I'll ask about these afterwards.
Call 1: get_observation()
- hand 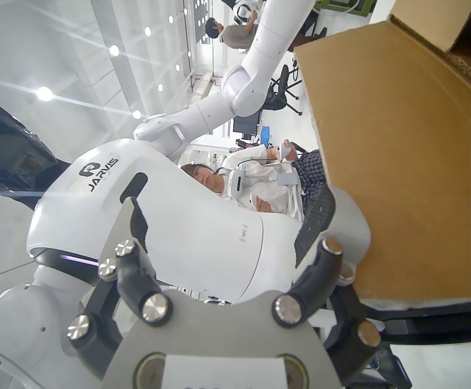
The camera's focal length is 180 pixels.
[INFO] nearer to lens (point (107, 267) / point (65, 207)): point (107, 267)
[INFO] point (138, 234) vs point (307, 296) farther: point (138, 234)
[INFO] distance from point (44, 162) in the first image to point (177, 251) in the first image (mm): 359
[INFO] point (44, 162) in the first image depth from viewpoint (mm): 366
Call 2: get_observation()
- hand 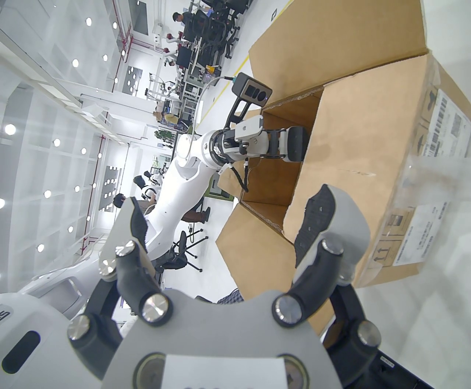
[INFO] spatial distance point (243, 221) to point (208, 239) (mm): 2845
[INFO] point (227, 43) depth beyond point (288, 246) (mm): 3403
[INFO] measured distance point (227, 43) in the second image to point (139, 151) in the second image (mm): 4254
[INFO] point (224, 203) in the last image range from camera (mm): 2818
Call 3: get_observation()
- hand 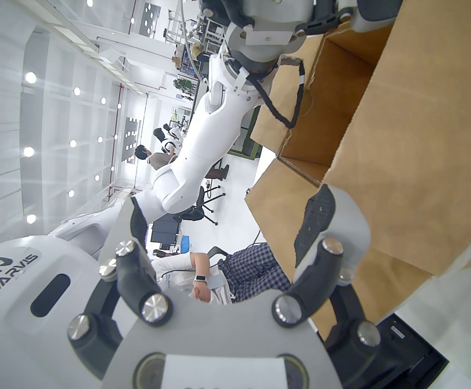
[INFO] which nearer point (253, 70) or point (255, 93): point (253, 70)
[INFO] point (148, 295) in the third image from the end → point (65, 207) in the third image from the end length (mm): 308
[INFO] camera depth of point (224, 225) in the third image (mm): 2951
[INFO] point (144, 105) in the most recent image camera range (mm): 5948
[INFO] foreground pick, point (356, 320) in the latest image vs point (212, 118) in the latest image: point (356, 320) in the latest image
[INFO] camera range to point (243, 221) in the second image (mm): 414
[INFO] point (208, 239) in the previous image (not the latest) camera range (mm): 3109
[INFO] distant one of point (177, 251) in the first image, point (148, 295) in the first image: point (177, 251) in the first image
